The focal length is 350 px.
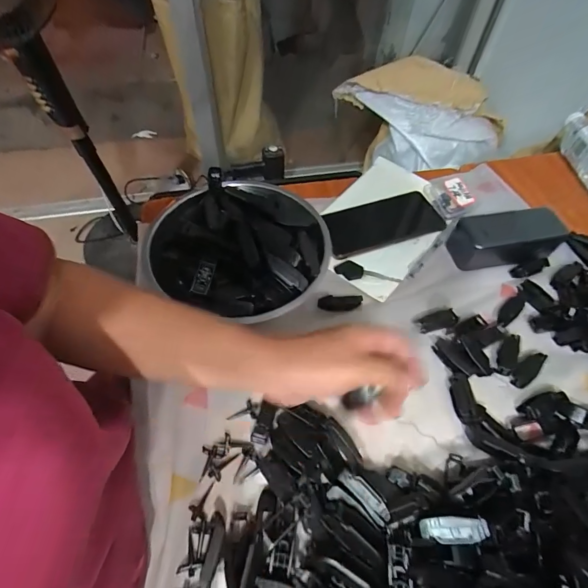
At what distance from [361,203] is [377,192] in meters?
0.029

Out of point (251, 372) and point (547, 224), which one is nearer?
point (251, 372)

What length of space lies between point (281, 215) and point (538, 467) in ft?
1.137

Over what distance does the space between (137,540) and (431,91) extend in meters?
1.195

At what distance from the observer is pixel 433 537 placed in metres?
0.273

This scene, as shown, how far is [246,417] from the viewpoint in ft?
1.124

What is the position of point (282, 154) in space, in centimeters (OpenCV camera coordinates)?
(-3.7, -44.6, 111.7)

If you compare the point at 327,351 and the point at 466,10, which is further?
the point at 466,10

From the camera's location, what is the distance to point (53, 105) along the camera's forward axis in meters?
0.741

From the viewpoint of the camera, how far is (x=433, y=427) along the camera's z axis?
1.160 ft

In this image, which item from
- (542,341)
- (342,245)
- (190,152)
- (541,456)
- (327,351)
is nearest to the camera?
(327,351)

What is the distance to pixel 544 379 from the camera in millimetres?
367

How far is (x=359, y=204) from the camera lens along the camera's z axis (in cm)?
49.3

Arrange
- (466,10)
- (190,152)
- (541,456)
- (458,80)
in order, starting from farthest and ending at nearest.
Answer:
1. (190,152)
2. (466,10)
3. (458,80)
4. (541,456)

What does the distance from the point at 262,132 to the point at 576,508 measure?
3.854ft

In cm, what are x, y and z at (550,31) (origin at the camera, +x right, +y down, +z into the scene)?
(69.1, -70.8, 94.3)

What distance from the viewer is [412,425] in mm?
346

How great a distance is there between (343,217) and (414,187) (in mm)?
115

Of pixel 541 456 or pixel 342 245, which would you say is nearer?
pixel 541 456

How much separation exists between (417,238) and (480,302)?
11.2cm

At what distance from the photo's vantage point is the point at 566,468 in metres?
0.300

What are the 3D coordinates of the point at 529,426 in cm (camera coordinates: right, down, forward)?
(23.4, 13.1, 34.8)

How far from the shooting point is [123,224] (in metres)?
1.164
